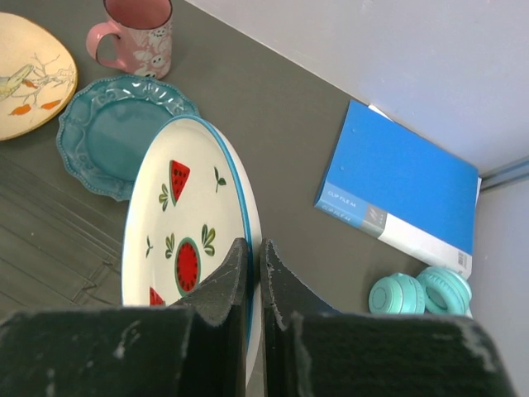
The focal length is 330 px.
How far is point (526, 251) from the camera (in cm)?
54.2
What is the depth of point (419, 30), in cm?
48.2
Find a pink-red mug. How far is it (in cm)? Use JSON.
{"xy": [150, 33], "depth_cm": 42.7}
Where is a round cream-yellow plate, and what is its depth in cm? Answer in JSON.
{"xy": [37, 66], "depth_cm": 47.5}
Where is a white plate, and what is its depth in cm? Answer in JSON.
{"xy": [192, 202], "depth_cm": 21.9}
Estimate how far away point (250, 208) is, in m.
0.144
